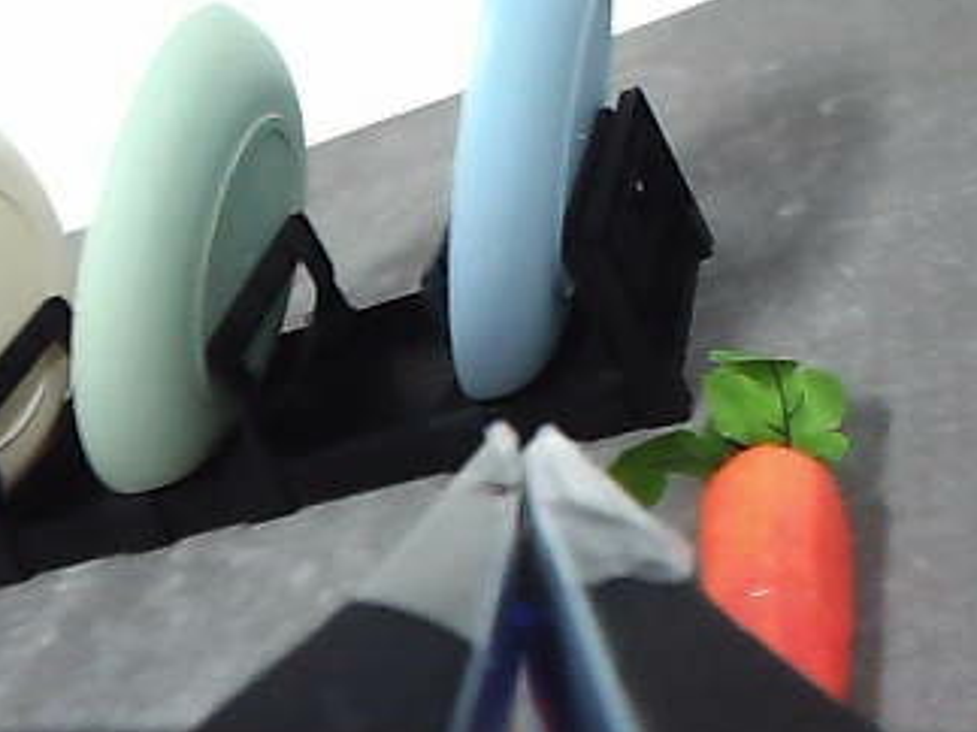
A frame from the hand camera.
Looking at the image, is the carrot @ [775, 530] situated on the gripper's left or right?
right
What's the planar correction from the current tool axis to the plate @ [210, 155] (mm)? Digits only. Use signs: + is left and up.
(+109, -81)
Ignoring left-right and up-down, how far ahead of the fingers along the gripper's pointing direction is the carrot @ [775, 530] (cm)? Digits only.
18.9
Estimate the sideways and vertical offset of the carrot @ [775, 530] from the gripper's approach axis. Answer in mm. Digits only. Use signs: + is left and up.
(-66, -137)
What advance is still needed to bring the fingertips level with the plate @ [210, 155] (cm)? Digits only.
33.3
